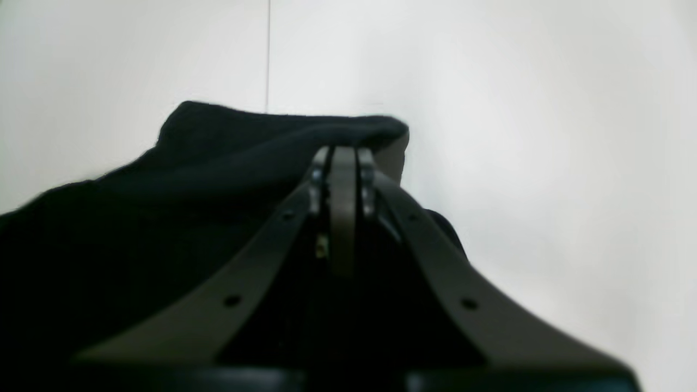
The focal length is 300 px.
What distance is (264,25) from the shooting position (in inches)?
8.95

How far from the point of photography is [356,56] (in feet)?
0.69

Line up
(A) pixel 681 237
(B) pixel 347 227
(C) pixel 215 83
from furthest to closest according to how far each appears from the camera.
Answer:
(C) pixel 215 83, (A) pixel 681 237, (B) pixel 347 227

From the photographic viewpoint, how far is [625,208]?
0.532 ft

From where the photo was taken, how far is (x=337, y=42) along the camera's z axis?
213mm

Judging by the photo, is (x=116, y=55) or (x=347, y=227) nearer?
(x=347, y=227)

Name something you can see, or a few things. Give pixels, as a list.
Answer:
- T-shirt [218, 158]

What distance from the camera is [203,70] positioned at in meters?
0.23

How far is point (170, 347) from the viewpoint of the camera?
0.05 meters

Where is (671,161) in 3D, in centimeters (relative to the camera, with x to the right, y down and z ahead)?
(17.7, -1.9, 16.1)

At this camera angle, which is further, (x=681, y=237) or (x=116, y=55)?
(x=116, y=55)

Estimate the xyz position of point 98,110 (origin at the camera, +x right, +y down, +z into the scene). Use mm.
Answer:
(-210, -72, 248)

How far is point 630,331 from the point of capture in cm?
15.4

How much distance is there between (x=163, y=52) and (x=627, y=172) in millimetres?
333

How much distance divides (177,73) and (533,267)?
0.29 meters

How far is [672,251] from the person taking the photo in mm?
155

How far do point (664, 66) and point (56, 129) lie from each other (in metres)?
0.45
